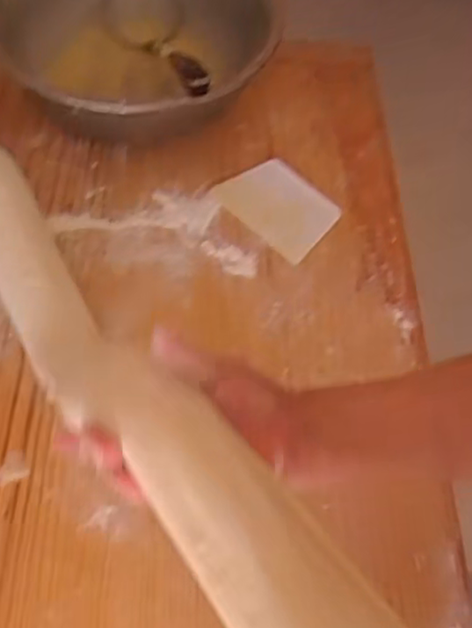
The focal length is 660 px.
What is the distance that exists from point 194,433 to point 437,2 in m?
1.440

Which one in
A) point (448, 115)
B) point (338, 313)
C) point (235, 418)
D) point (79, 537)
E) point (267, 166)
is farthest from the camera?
point (448, 115)

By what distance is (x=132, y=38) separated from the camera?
32.71 inches

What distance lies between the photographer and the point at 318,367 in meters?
0.634

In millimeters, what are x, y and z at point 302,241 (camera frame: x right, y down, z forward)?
(70, -74, 701)

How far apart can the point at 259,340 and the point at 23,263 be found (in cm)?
23.7

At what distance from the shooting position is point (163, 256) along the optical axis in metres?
0.688

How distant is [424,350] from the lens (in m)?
0.646

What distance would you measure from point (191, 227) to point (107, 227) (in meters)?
0.089

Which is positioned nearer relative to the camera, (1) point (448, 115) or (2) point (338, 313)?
(2) point (338, 313)

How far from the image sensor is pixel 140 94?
2.494 ft

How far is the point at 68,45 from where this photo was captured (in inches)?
29.43

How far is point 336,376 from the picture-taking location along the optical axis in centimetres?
62.9

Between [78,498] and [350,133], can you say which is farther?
[350,133]

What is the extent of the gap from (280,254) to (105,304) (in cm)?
18.9

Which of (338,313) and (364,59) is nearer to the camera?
(338,313)

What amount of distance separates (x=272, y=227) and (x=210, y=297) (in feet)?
0.359

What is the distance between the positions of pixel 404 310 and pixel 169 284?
0.778 feet

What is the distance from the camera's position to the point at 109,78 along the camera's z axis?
0.768 metres

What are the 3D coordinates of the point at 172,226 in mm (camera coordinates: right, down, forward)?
(-68, -92, 710)

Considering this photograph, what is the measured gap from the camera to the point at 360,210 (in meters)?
0.720

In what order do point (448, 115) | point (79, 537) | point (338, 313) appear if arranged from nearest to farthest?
point (79, 537)
point (338, 313)
point (448, 115)

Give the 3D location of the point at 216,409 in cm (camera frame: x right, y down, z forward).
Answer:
(-1.1, 5.7, 38.3)
